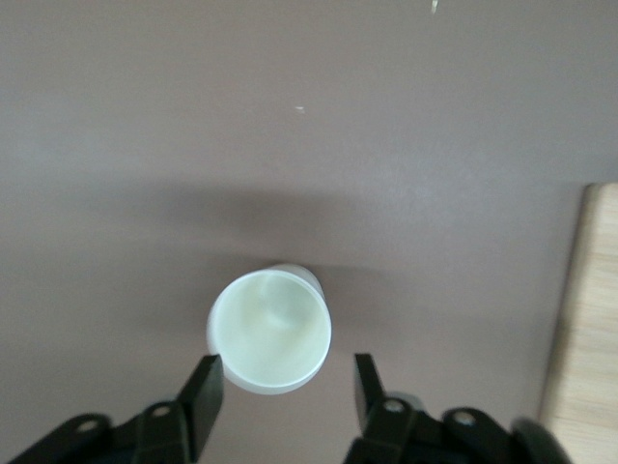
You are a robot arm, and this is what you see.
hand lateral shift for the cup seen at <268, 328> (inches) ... left by 0.8
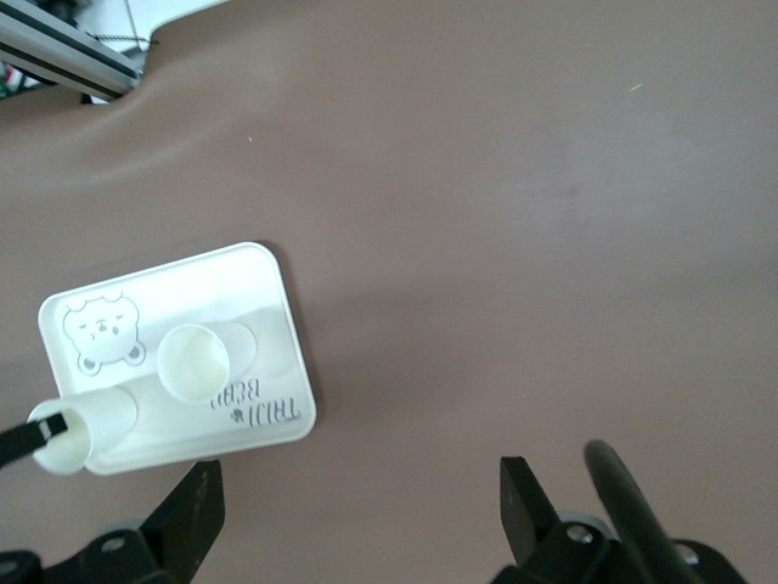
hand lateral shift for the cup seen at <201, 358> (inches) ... left by 7.1
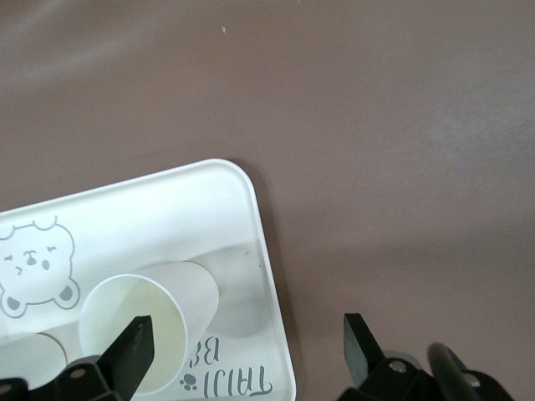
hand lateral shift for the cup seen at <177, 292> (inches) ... left by 1.8
